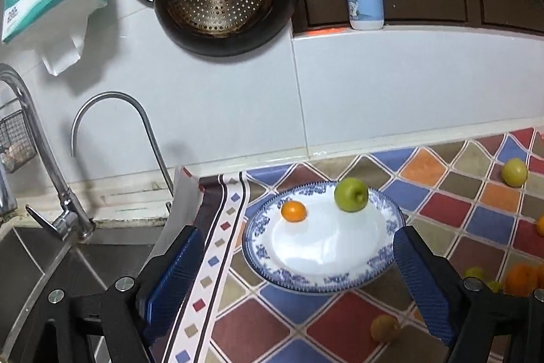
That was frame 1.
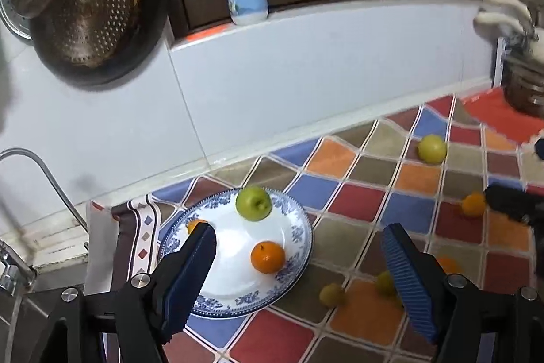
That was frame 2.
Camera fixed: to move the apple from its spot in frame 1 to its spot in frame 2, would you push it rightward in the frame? no
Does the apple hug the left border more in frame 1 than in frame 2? no
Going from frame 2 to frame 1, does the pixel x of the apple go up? yes
